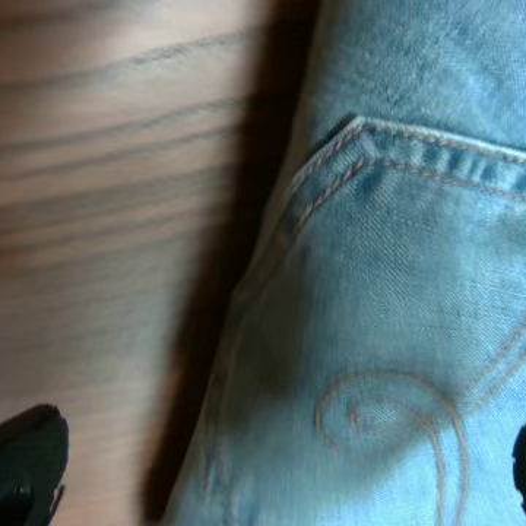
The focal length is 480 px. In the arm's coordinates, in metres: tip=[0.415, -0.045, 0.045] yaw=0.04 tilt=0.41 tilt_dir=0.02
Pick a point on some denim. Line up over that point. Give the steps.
Denim: pixel (501, 276)
Spot straight below the gripper: (219, 304)
Gap right in the picture ≈ 0.099 m
Gap up in the picture ≈ -0.006 m (measured parallel to the ground, though from here the point appears above the landing spot)
Picture right, in the arm's axes = (cos(yaw), sin(yaw)) = (cos(0.04), sin(0.04)) = (0.999, 0.040)
Picture up, in the arm's axes = (-sin(yaw), cos(yaw)) = (-0.040, 0.999)
Move = gap right × picture right + gap up × picture up = 0.099 × (0.999, 0.040) + (-0.006) × (-0.040, 0.999) = (0.099, -0.002) m
Target = tip + move = (0.415, -0.045) + (0.099, -0.002) = (0.514, -0.047) m
Distance to move = √(0.099² + (-0.002)²) = 0.099 m
Lined up before moving (within 0.02 m)? 0.099 ≥ 0.02, so no
